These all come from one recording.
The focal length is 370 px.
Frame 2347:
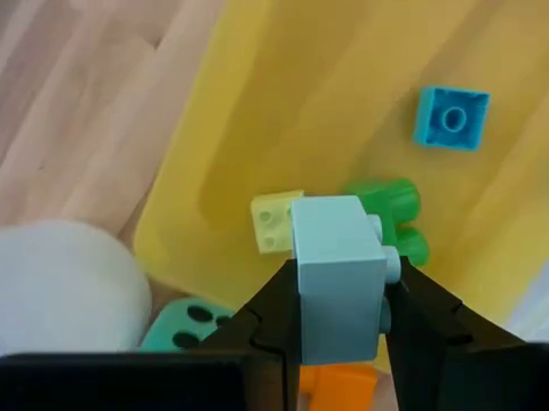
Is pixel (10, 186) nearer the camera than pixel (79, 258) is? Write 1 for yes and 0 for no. 0
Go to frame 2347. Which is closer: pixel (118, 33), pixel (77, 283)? Pixel (77, 283)
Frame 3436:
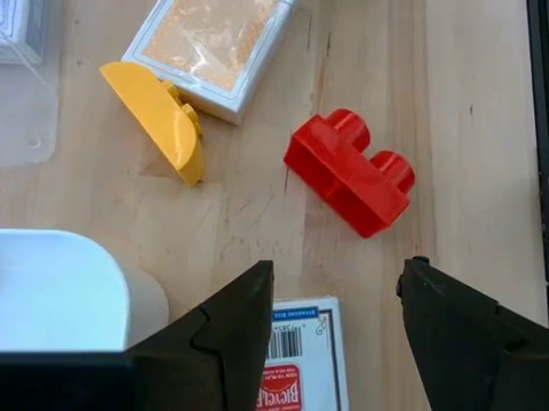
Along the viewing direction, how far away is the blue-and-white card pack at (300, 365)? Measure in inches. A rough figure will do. 7 inches
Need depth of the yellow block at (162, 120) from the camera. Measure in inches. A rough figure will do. 7 inches
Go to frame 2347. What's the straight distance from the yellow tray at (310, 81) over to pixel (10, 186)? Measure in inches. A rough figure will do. 8 inches
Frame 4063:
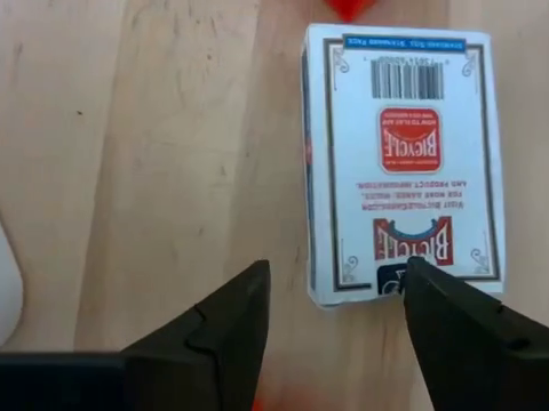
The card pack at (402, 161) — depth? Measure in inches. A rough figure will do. 5 inches
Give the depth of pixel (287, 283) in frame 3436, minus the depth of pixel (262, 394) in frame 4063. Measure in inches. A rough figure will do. 2 inches
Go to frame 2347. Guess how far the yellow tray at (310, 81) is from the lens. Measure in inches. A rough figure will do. 9 inches
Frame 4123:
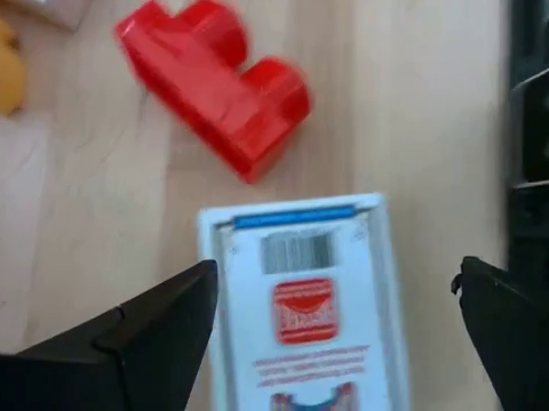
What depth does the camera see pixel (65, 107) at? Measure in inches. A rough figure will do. 6 inches
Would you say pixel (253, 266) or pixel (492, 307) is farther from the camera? Pixel (253, 266)
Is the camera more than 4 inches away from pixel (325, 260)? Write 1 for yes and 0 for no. 1
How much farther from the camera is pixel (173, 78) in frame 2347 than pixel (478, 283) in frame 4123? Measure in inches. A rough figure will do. 5 inches
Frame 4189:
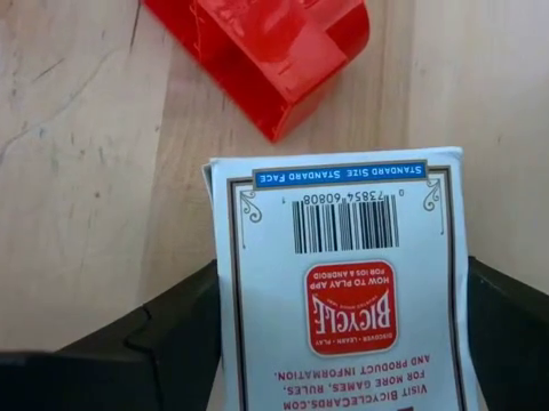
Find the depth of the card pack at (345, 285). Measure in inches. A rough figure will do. 3 inches
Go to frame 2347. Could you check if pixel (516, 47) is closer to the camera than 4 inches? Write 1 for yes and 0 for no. 0
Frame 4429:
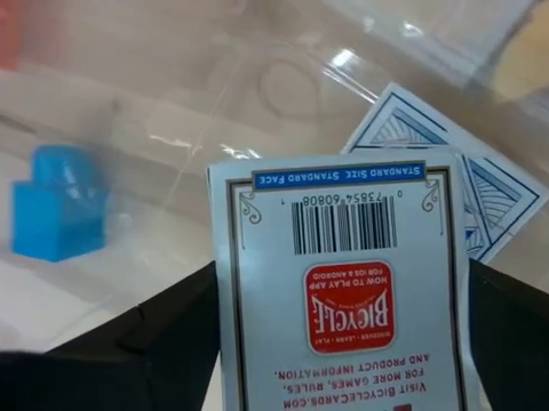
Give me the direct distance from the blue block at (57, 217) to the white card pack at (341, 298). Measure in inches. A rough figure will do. 6 inches
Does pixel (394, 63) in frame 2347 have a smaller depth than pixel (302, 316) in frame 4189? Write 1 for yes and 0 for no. 0
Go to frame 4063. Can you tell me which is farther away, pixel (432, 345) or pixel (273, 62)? Pixel (273, 62)
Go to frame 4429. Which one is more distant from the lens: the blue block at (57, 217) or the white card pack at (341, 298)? The blue block
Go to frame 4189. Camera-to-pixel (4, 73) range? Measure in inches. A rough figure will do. 4 inches
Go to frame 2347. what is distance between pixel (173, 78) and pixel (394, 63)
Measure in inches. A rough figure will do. 5 inches
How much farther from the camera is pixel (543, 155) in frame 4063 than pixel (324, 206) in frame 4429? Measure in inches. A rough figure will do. 2 inches
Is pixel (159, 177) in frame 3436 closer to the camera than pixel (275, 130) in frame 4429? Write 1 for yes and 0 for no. 0
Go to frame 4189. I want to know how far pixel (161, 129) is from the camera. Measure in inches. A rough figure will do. 4 inches
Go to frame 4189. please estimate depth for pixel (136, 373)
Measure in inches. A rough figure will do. 2 inches
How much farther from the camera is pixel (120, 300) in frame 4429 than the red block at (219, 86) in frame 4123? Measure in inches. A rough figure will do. 4 inches
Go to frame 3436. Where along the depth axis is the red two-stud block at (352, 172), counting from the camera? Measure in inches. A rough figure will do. 7 inches
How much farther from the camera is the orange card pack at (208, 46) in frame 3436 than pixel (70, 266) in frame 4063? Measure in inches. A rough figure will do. 3 inches
